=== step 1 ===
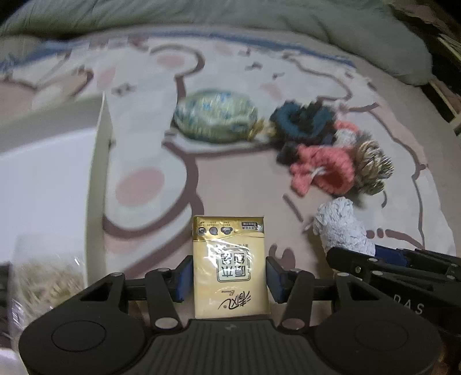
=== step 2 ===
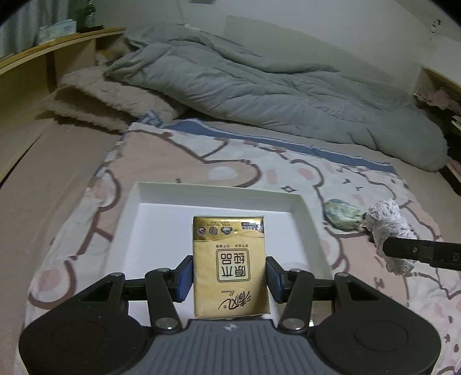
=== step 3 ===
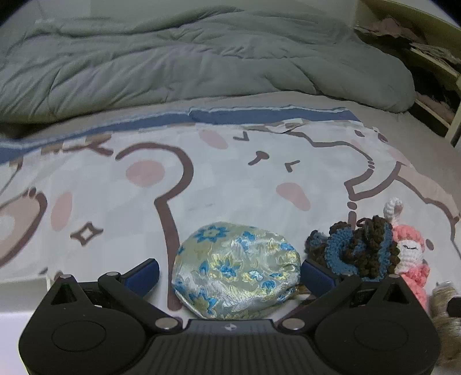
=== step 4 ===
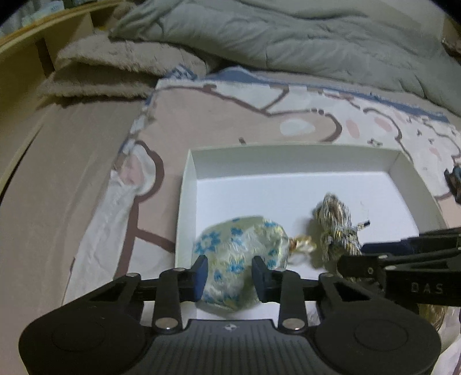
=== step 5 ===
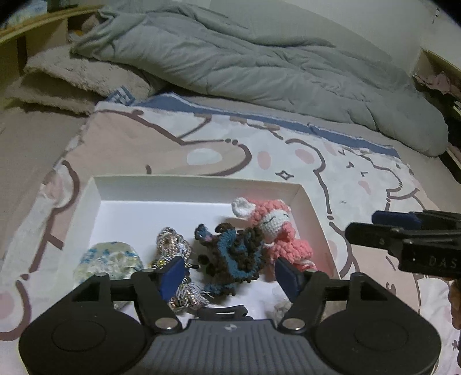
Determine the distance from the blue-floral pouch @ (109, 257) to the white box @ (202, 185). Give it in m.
0.155
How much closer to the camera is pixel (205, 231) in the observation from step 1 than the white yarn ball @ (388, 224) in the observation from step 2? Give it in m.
0.041
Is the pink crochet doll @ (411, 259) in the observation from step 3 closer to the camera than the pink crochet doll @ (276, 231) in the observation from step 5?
yep
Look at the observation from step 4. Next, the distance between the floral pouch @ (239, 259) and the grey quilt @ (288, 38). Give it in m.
0.617
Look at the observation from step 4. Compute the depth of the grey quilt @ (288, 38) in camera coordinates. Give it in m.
0.448
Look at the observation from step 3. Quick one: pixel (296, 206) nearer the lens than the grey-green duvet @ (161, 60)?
yep
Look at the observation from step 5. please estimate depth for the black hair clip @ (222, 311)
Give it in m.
0.202
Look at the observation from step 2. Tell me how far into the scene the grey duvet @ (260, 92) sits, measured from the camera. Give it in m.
0.679
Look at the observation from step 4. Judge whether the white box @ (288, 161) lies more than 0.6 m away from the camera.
nope
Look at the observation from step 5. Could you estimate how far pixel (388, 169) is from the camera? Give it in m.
0.506
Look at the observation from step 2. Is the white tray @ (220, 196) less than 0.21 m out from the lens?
nope
